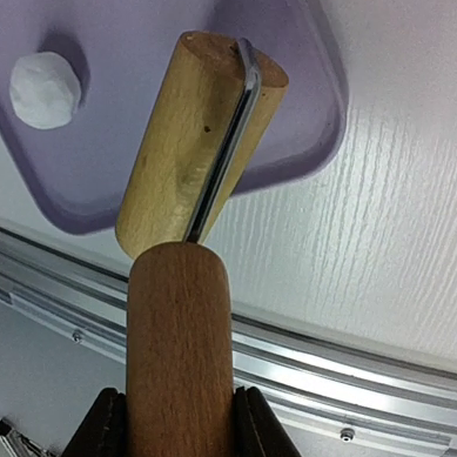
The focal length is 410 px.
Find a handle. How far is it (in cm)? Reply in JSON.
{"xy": [180, 380], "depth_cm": 8.0}
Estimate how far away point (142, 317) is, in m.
0.093
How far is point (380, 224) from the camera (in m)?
0.197
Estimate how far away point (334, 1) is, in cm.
15.9
